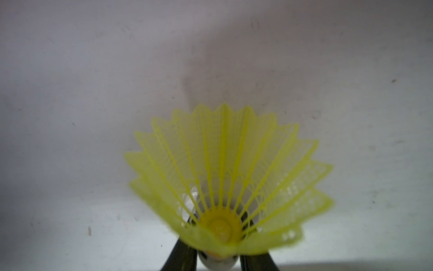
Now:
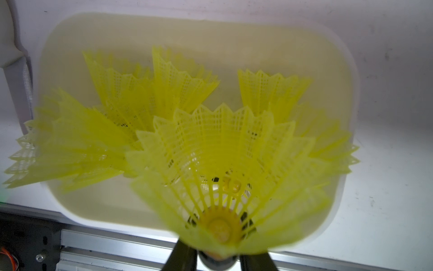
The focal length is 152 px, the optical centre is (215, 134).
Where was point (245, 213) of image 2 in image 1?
moved
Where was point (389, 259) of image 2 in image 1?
out of view
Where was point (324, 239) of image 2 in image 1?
out of view
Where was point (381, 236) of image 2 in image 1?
out of view
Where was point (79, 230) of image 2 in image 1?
out of view
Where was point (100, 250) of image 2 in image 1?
out of view
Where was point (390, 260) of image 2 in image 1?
out of view
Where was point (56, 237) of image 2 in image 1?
out of view
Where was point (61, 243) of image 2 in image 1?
out of view
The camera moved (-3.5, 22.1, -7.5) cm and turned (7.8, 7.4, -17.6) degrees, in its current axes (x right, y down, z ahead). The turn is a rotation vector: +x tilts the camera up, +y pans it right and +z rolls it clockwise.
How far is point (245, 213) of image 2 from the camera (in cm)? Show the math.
Same point in image 1: it moved, so can't triangulate
Estimated depth ≈ 8.6 cm
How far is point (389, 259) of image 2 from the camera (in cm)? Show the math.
Same point in image 1: out of view, so can't triangulate
Estimated depth ≈ 18.6 cm
